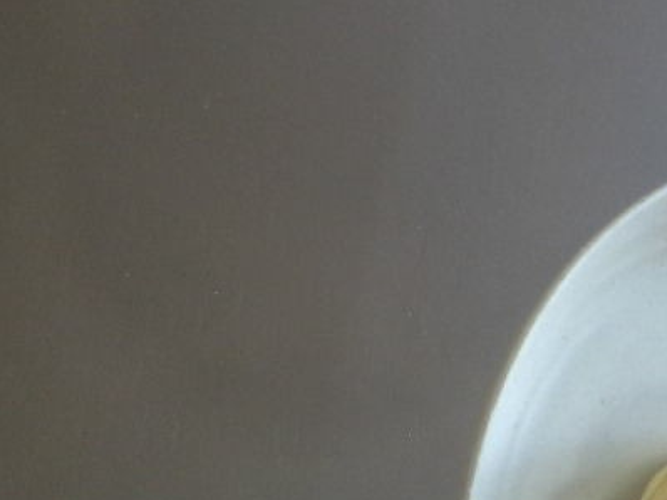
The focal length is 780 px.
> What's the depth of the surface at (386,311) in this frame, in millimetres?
334 millimetres
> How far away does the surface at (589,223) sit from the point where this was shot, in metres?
0.367 metres
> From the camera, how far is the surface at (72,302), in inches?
11.5 inches
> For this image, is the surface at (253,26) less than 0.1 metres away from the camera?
no
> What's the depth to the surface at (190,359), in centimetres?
30.8 centimetres
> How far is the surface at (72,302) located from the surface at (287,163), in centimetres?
9.8 centimetres
